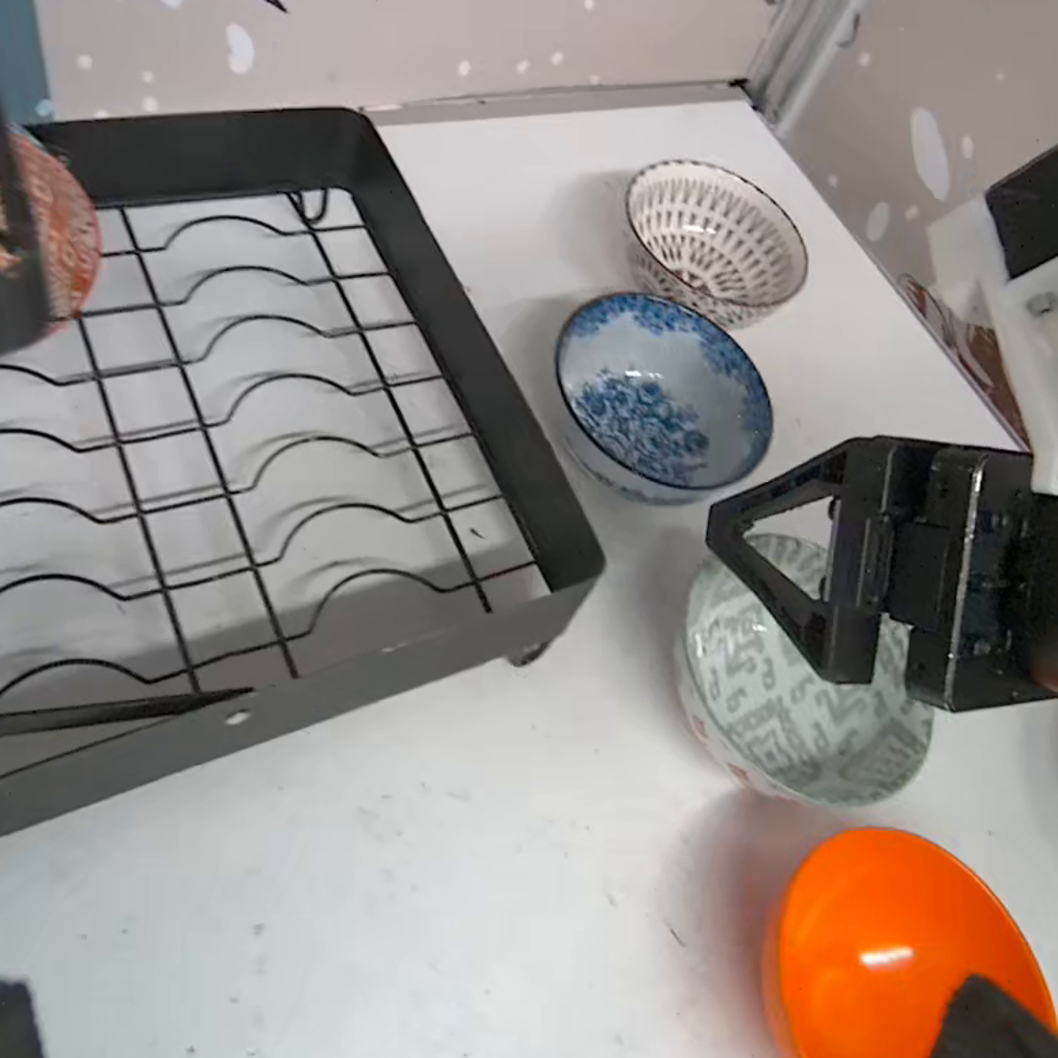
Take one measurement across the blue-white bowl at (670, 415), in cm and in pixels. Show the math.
True size ≈ 10.8 cm
Opposite edges: (563, 399), (768, 399)
Size in pixels = 768 − 563 = 205 px
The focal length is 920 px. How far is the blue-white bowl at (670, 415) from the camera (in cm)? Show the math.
Depth = focal length × true size / size in pixels = 920 × 10.8 / 205 = 48.5 cm
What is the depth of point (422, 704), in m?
0.40
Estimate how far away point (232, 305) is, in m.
0.47
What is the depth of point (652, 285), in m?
0.52
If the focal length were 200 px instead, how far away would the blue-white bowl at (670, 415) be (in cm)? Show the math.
Depth = focal length × true size / size in pixels = 200 × 10.8 / 205 = 10.5 cm
